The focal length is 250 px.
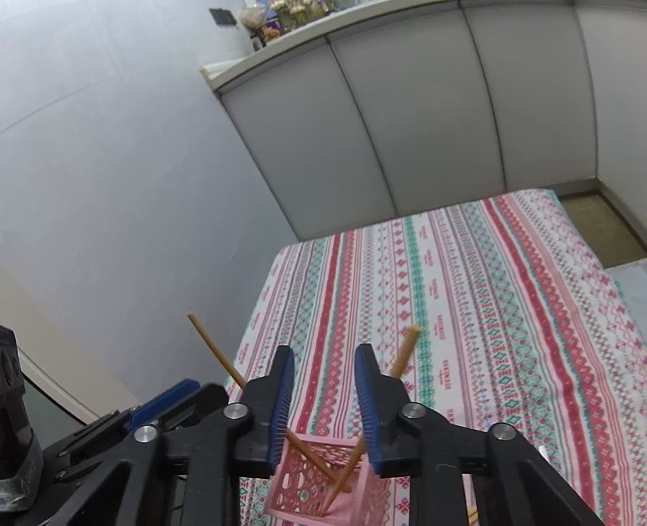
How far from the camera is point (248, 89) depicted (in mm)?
721

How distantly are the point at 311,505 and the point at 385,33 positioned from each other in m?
0.938

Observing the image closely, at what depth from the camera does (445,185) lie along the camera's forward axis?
2.727 feet

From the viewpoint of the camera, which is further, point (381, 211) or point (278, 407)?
point (381, 211)

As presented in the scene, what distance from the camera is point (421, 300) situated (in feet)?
1.287

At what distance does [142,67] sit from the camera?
1.569 feet

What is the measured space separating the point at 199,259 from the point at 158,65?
0.538m

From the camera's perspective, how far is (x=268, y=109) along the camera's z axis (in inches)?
30.03

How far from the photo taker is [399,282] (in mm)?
436

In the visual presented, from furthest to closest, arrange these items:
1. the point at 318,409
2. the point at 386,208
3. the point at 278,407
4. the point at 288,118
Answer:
the point at 386,208
the point at 288,118
the point at 318,409
the point at 278,407

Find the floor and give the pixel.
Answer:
[598,226]

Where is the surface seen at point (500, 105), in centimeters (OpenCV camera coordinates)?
(52.2, -47.5, 61.5)

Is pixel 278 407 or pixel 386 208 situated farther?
pixel 386 208

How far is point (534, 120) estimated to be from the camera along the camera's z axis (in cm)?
60.6

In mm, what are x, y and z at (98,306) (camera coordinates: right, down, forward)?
(-383, 63, 387)

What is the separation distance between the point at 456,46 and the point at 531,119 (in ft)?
1.040

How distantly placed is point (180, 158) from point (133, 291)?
34.0 cm

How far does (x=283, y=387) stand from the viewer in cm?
8.7
